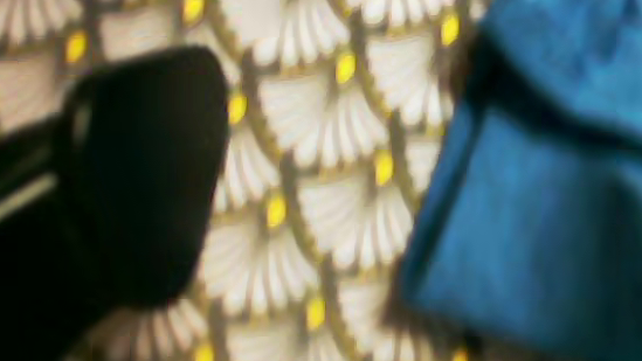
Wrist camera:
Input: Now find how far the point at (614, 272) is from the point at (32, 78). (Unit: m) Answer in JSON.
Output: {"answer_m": 0.146}
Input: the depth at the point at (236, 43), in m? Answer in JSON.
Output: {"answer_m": 0.161}
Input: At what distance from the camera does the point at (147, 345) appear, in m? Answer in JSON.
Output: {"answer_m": 0.168}
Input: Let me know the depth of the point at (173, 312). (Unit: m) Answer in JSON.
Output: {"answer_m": 0.167}
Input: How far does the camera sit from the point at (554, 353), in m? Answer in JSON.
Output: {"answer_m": 0.154}
